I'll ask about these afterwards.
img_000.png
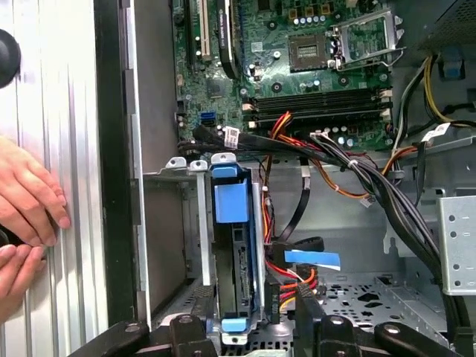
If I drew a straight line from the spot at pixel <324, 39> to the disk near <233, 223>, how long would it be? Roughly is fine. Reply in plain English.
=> Best guess: 0.25 m.
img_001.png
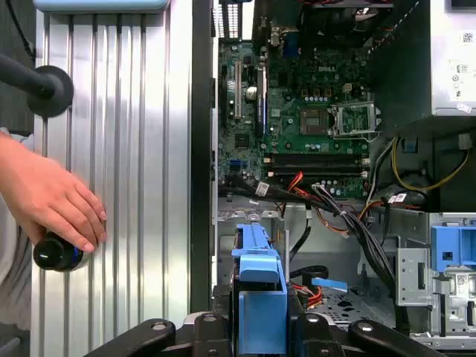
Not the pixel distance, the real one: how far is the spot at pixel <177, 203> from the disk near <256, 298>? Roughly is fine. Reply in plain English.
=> That's roughly 0.36 m.
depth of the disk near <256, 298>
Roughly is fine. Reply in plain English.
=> Depth: 0.13 m.
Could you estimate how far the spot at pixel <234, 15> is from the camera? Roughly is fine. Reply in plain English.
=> Roughly 0.39 m from the viewpoint.
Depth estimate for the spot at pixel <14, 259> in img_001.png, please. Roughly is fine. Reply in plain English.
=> Estimated at 0.62 m.
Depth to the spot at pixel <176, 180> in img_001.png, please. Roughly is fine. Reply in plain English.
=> Somewhere near 0.47 m.
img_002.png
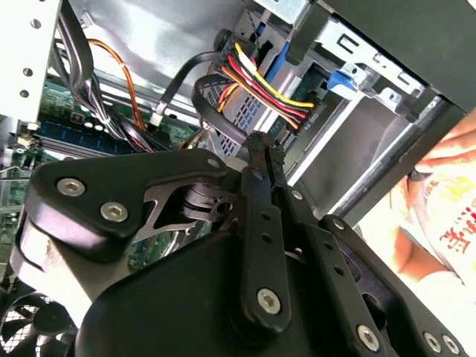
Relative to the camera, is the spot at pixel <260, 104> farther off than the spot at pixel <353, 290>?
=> Yes.
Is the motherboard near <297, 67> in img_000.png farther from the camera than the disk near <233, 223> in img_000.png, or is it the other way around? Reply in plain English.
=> Looks like the motherboard.
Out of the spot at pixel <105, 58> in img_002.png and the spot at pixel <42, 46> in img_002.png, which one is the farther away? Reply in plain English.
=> The spot at pixel <105, 58> in img_002.png is the farther one.
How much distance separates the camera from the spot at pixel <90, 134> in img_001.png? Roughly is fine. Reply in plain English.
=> Maybe 0.47 m.
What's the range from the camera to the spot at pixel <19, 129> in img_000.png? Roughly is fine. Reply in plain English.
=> Roughly 0.40 m from the viewpoint.
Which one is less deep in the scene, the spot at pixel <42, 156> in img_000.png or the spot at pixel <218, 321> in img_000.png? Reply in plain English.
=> Pretty sure it's the spot at pixel <218, 321> in img_000.png.
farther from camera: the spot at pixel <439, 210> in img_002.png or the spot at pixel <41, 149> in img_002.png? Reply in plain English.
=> The spot at pixel <439, 210> in img_002.png lies farther out.
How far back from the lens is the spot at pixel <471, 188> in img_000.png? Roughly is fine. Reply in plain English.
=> Maybe 0.20 m.
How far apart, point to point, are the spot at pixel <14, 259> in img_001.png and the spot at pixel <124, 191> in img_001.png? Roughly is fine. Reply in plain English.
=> Around 0.36 m, point to point.
